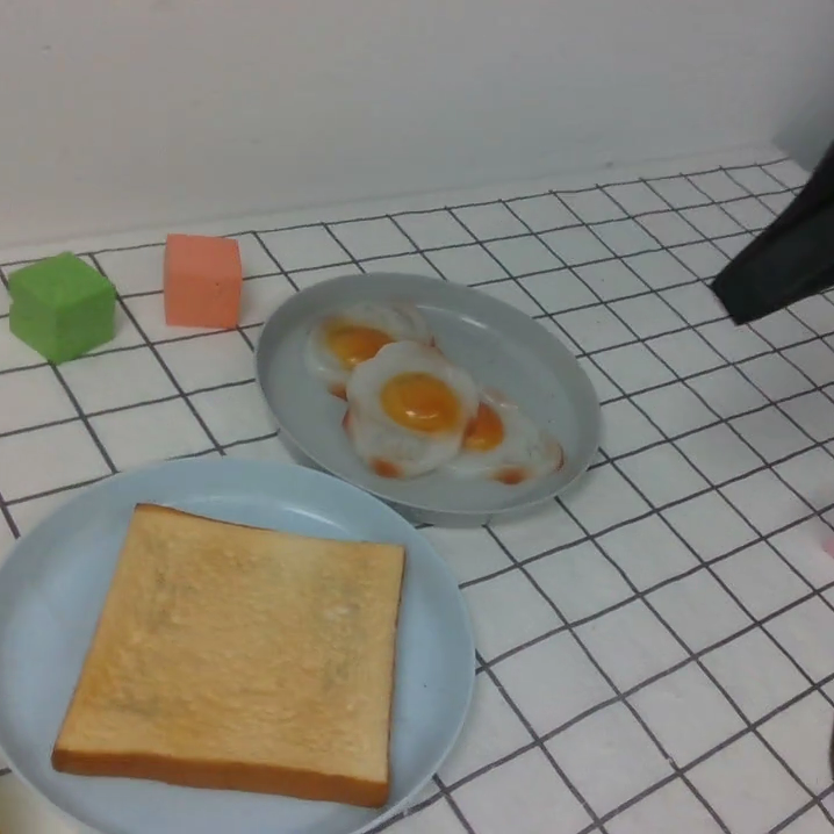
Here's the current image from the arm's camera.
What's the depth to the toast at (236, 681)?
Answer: 40.8 cm
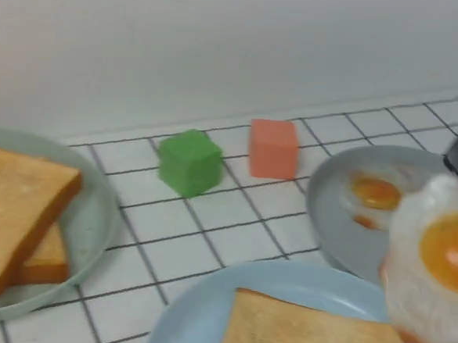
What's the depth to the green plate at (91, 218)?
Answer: 52.4 cm
